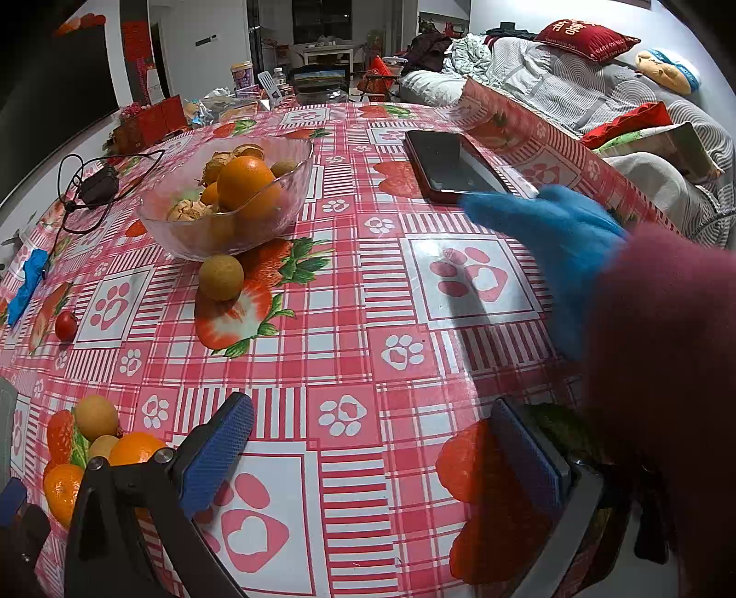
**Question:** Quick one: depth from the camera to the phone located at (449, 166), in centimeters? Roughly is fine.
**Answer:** 22 cm

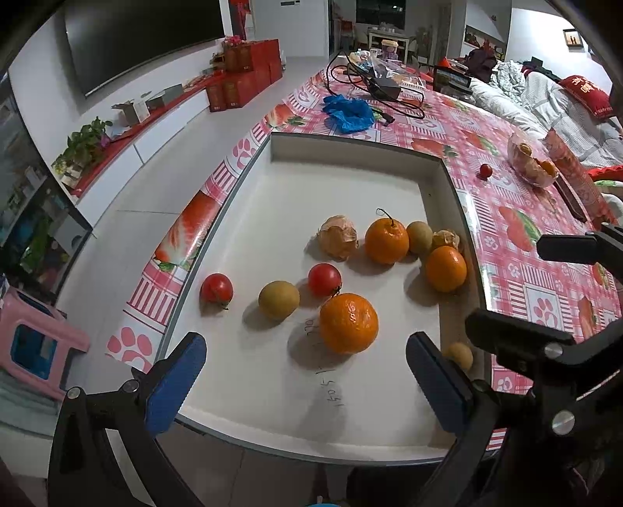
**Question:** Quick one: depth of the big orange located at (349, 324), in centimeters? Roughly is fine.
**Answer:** 13 cm

